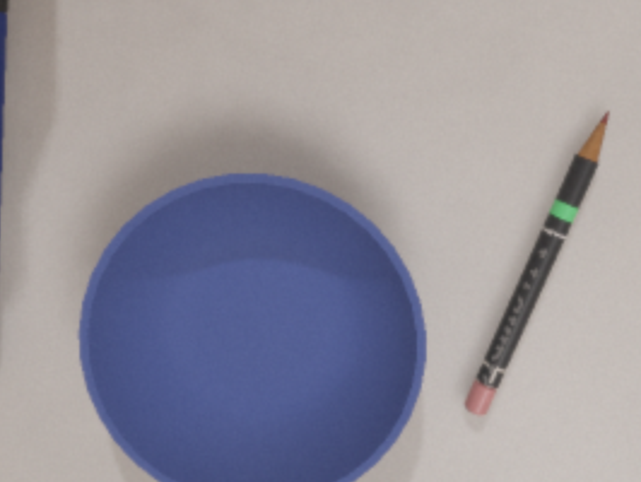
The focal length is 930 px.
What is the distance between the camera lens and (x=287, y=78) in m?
0.307

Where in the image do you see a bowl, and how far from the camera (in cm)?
(251, 341), 31.9 cm

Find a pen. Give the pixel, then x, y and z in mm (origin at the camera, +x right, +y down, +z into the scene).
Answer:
[536, 271], at (71, 10, 304)

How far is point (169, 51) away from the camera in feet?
1.010

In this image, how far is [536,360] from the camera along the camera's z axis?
318 mm

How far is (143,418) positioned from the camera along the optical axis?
31.0 centimetres

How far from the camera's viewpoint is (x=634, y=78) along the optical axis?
0.299 meters

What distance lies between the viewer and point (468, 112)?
30.4 centimetres

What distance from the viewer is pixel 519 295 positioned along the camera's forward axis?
0.306m

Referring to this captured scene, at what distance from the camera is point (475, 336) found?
31.8 centimetres
